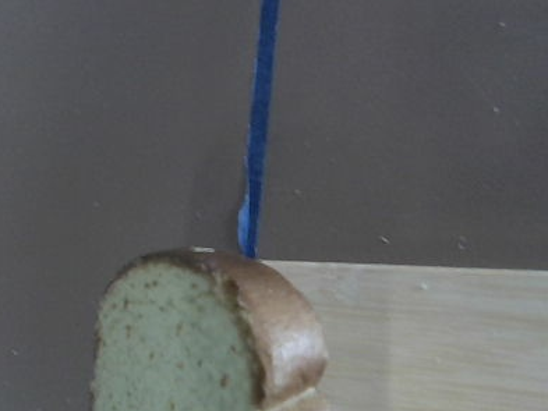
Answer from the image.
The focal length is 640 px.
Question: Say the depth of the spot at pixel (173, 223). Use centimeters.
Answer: 32.5 cm.

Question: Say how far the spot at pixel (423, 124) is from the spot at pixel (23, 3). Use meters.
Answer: 0.265 m.

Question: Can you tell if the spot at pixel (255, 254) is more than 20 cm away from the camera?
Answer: Yes.

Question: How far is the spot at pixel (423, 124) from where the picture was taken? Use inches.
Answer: 11.0 in.

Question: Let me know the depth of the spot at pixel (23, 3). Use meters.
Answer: 0.395 m.

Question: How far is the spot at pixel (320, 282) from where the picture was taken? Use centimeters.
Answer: 27.2 cm.

